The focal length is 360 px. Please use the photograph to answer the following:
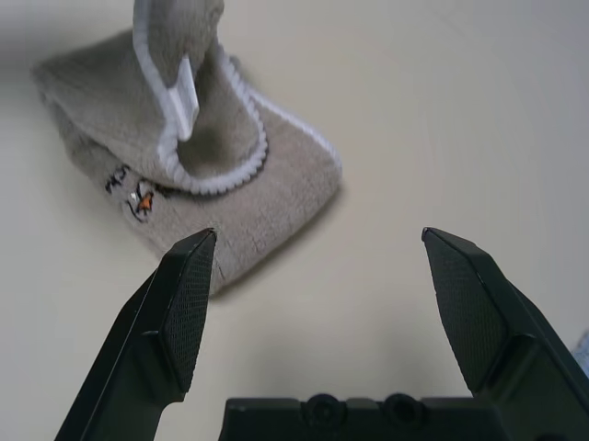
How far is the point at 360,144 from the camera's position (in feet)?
0.949

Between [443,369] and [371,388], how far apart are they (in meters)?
0.055

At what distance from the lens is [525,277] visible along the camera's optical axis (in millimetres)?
276

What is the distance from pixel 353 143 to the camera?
288 mm

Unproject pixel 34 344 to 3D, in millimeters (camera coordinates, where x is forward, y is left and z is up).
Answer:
(214, 152, -74)

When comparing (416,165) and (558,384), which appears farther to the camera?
(416,165)

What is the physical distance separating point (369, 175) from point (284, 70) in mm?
112

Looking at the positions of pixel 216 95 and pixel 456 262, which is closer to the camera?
pixel 456 262

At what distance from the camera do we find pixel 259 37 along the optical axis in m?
0.304

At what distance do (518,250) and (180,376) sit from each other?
11.14 inches

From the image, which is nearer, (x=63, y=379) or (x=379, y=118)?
(x=63, y=379)

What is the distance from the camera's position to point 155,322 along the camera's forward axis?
85 millimetres

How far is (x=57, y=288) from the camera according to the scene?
22.7 cm

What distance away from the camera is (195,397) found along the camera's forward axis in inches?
8.78

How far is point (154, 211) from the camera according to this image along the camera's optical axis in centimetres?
20.5

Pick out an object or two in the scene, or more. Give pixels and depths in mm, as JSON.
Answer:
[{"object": "towel", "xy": [229, 175], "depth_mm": 235}]

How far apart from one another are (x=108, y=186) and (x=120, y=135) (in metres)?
0.031

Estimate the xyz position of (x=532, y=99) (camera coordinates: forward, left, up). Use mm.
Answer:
(332, -225, 112)
